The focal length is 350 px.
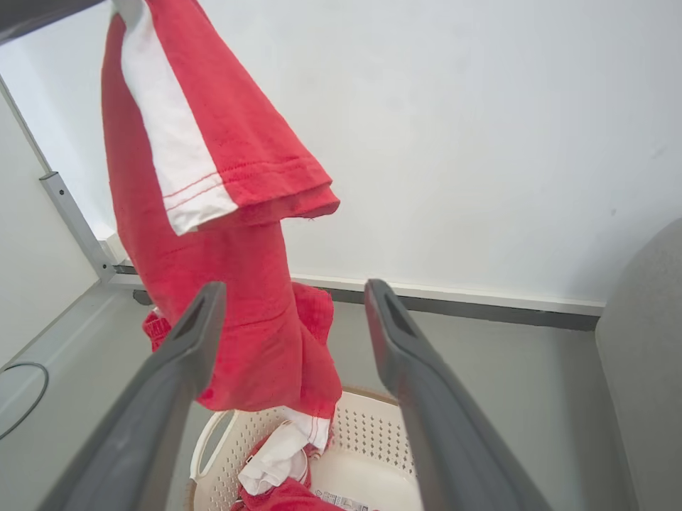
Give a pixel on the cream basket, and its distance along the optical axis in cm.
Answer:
(378, 439), 50.0 cm

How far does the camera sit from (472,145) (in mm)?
574

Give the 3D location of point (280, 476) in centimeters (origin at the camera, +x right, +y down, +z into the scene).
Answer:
(-7.9, 29.6, 43.6)

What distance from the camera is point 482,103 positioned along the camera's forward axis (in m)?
0.54

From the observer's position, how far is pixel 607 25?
1.500 ft

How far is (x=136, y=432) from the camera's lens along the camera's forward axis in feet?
0.20

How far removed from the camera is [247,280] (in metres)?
0.20

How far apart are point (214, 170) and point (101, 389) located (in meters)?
0.78

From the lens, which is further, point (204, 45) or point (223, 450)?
point (223, 450)

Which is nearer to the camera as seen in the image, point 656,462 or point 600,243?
point 656,462

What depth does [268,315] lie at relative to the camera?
0.694 ft

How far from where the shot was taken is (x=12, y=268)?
672mm

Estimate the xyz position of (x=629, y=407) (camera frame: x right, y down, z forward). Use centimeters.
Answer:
(34.1, 18.0, 41.5)

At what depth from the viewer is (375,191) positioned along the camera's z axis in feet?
2.16

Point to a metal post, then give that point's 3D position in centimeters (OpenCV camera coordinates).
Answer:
(72, 219), at (-65.1, -9.0, 78.4)

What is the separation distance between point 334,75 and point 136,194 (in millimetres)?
475

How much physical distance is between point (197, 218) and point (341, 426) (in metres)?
0.47

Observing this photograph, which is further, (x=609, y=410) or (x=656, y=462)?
(x=609, y=410)

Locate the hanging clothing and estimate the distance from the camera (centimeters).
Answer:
(222,212), 14.4 centimeters

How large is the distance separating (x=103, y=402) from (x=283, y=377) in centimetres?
62.4
